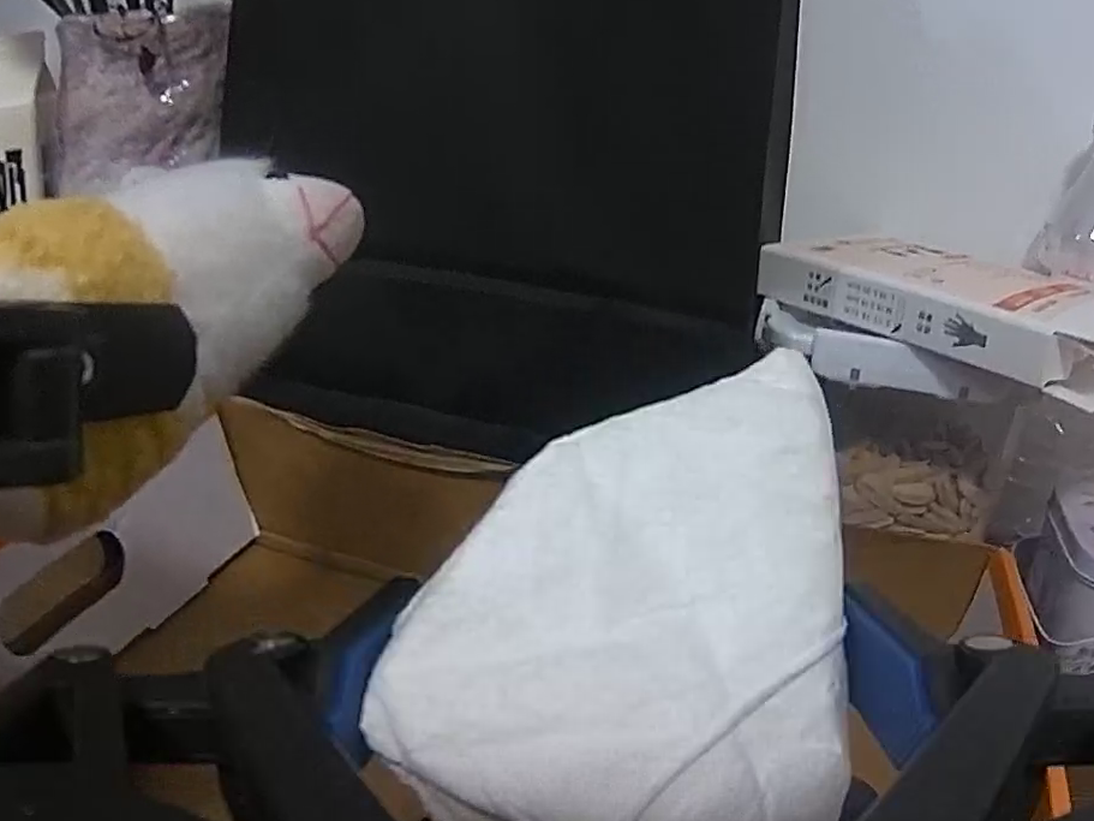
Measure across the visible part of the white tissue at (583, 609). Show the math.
Actual size ~ 6.1 cm
Edge pixels: (402, 616), (841, 600)
Size in pixels = sqrt((841 - 402)**2 + (616 - 600)**2) = 439 px
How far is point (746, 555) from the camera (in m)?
0.126
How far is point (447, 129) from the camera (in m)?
0.345
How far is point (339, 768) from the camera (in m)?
0.069
